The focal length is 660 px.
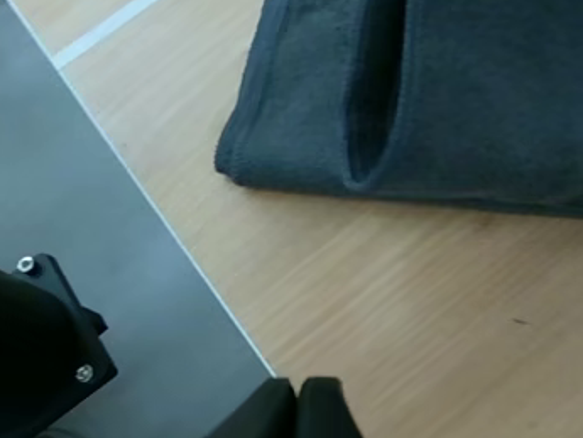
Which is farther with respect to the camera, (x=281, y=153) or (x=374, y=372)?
(x=281, y=153)

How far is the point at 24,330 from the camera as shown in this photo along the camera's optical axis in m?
0.312

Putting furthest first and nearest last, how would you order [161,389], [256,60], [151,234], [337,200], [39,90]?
[39,90], [151,234], [161,389], [256,60], [337,200]

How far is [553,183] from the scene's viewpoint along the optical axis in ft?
0.876

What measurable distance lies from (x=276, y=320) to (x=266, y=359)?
1.9cm

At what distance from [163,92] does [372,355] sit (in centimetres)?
18.9

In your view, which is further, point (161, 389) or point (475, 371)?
point (161, 389)

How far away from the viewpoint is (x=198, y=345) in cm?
111.8

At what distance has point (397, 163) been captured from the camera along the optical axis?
0.268 metres

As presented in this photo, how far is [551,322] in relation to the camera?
0.277 metres

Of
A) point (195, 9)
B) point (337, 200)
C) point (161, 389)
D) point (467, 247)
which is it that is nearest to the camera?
point (467, 247)

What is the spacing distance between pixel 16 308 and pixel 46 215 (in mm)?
1053

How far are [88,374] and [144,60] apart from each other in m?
0.176

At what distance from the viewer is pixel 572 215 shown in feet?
0.947

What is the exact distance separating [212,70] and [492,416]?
9.24 inches

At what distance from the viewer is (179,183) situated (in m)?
0.352

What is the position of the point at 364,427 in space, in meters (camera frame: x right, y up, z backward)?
(0.032, -0.091, -0.284)

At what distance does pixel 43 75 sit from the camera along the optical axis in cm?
142.3

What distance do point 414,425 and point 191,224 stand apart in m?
0.149

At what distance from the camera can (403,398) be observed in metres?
0.284

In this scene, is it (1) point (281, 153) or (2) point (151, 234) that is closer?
(1) point (281, 153)

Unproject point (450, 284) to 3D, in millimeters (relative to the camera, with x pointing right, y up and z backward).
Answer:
(73, -30, -296)

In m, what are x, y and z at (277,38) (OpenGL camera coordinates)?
(-0.006, 0.098, -0.359)
